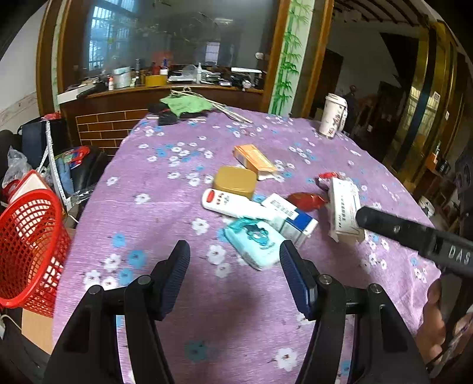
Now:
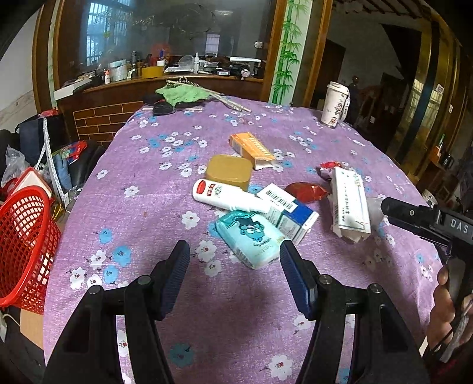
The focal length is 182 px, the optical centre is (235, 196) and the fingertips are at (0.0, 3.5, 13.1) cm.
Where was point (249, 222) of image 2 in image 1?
[255, 228]
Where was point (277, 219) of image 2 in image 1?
[280, 226]
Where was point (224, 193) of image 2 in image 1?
[232, 202]
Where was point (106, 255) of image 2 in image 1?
[120, 259]
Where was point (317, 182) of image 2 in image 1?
[316, 192]
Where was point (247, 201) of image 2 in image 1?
[253, 210]
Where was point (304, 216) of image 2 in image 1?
[304, 223]
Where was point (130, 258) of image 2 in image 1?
[145, 261]
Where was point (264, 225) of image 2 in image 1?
[268, 231]
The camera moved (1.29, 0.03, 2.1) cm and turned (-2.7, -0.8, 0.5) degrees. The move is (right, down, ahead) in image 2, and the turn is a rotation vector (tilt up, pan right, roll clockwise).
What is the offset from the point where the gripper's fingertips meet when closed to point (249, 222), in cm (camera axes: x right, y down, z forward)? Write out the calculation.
Match in image 1: (255, 228)
Lens distortion: small
Without the rotation = (255, 228) rotated by (2.7, 0.8, -0.5) degrees = (258, 219)
Parallax in x = 258 − 249 = 9 px, too small to triangulate
Estimated depth ≈ 20.3 cm
Right of the camera = (x − centre x) × depth / focal length = (249 − 235) × 20.3 / 182 = 1.6 cm
Down from the camera = (y − centre y) × depth / focal length = (222 − 196) × 20.3 / 182 = 2.9 cm
From the fingertips = (right, down, depth) − fingertips = (1.6, 2.9, 20.3) − (0.0, 3.5, 13.1) = (1.6, -0.6, 7.2) cm
Between the fingers? no
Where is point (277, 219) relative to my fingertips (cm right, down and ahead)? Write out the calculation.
Match in image 1: (280, 226)
Lens distortion: small
Without the rotation = (280, 226) rotated by (2.7, 0.8, -0.5) degrees = (283, 217)
Parallax in x = 283 − 277 = 6 px, too small to triangulate
Estimated depth ≈ 21.0 cm
Right of the camera ≈ 5.0 cm
Down from the camera ≈ 2.7 cm
From the fingertips = (right, down, depth) − fingertips = (5.0, 2.7, 21.0) − (0.0, 3.5, 13.1) = (5.0, -0.8, 7.9) cm
Between the fingers? no
